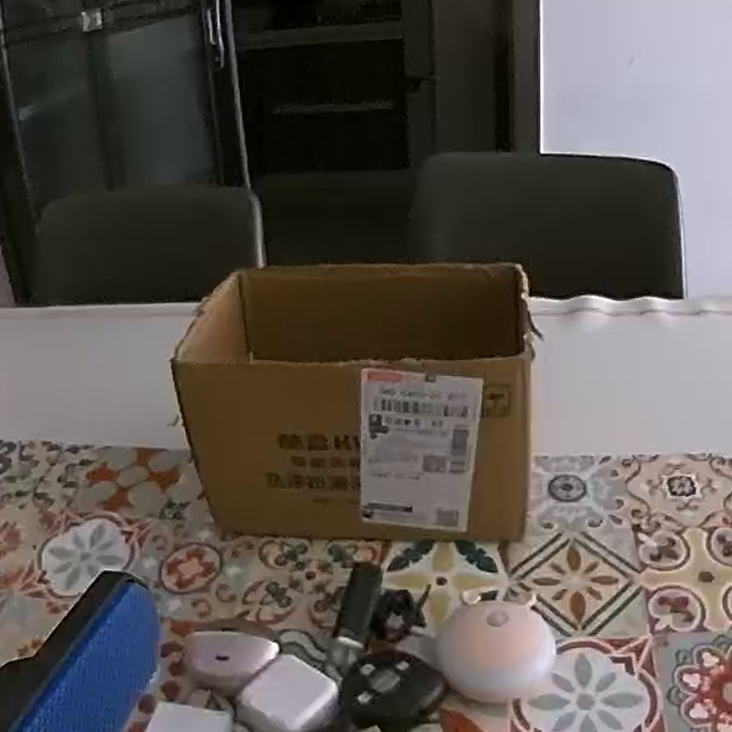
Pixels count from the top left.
Suppose someone rolled the white cube charger directly at the round white lamp. Would it head toward the right or left of the photo?
[A] left
[B] right
[B]
Which side of the round white lamp needs a block so the white cube charger can't slide sideways into it, left or right, from the camera's view?
[A] left
[B] right
[A]
